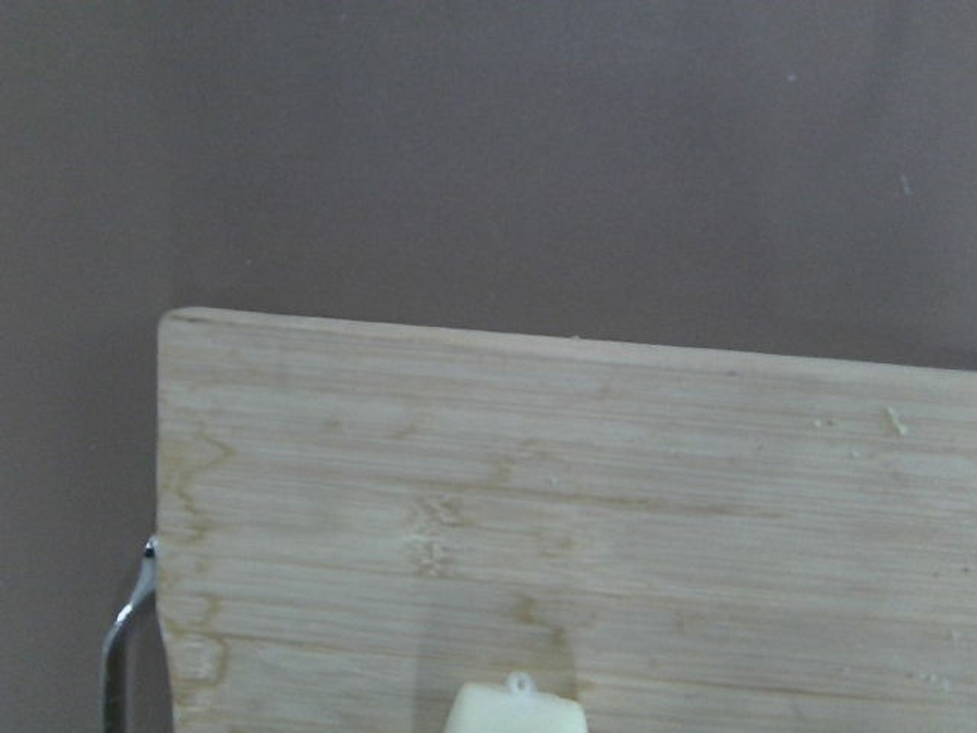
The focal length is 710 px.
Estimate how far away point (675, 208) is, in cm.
18.6
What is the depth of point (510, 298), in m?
0.190
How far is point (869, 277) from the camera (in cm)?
18.7
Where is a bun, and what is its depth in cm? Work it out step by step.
Pixel: (512, 712)
Opposite edges: (454, 702), (577, 702)
Apparent size = 577 - 454 = 123 px
Physical size ≈ 3.2 cm
Depth = focal length × physical size / apparent size = 710 × 3.2 / 123 = 18.5 cm
